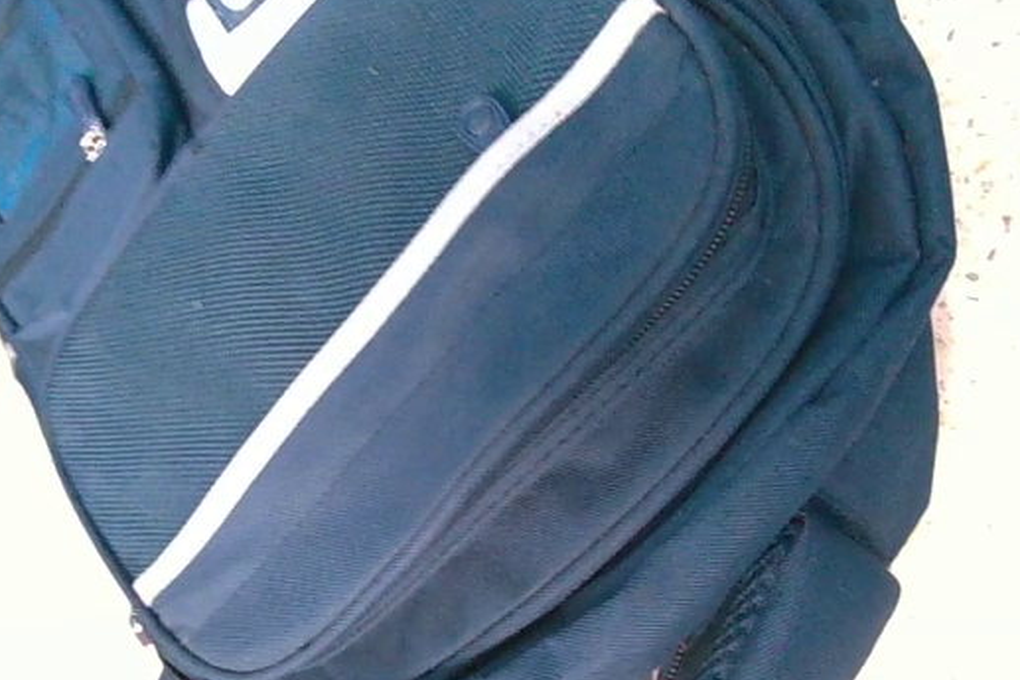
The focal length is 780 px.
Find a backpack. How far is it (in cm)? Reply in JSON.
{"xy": [435, 367], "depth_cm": 19.5}
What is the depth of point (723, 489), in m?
0.172
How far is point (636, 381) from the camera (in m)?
0.178
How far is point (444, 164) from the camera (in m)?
0.201
